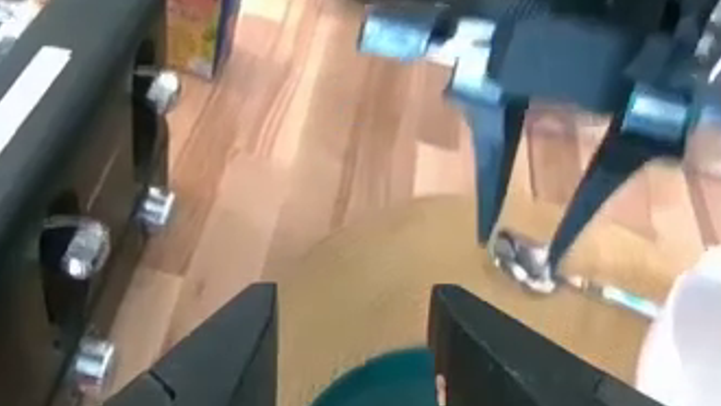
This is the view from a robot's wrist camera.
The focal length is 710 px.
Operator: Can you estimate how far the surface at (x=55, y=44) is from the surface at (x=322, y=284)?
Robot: Roughly 8.6 inches.
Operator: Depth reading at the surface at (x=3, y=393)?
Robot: Around 9.8 inches.
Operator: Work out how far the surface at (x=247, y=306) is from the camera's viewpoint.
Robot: Roughly 3.7 inches from the viewpoint.
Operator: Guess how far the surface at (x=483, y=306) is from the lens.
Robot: Maybe 3.9 inches.
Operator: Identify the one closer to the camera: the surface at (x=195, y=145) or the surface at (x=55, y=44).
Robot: The surface at (x=55, y=44) is closer to the camera.
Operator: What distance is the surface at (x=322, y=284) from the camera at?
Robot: It's about 17.3 inches away.
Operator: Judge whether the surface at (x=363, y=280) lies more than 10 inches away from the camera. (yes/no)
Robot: Yes.
